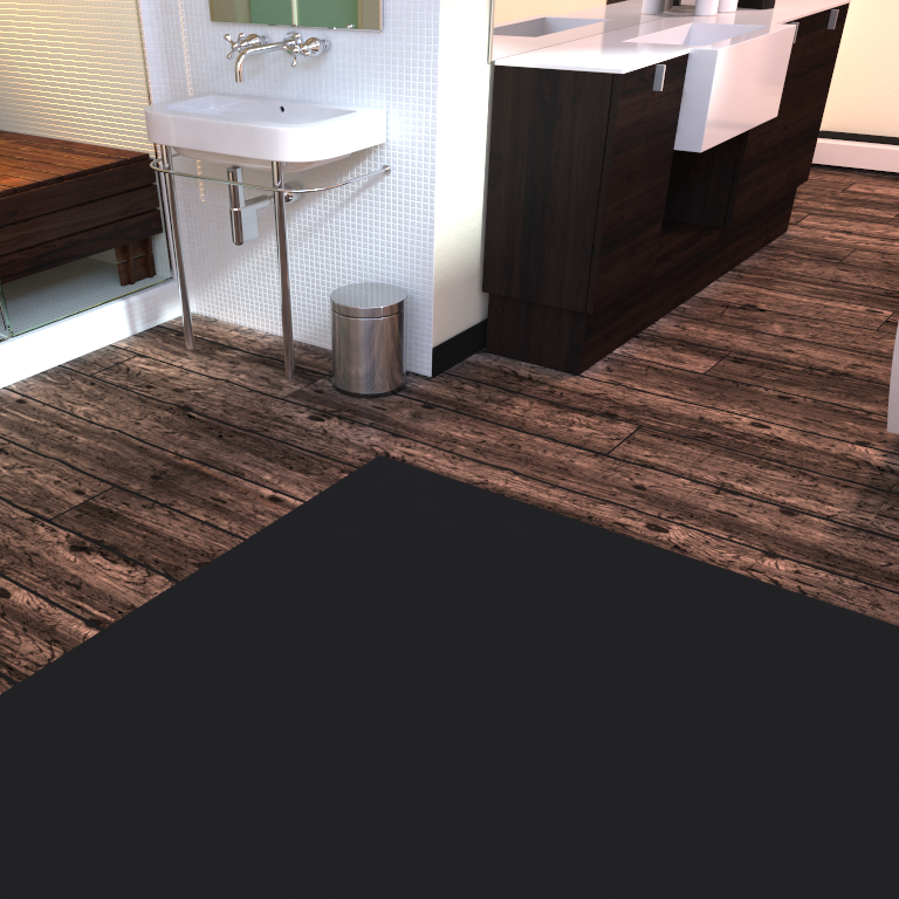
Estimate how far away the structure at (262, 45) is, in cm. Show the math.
Endpoints: (226, 57), (327, 43)
True size ≈ 27.2 cm
Size in the image = √((327 - 226)² + (57 - 43)²) = 102 px
Focal length ≈ 1040 px
Distance from the camera = focal length × true size / size in the image = 1040 × 27.2 / 102 = 277.3 cm
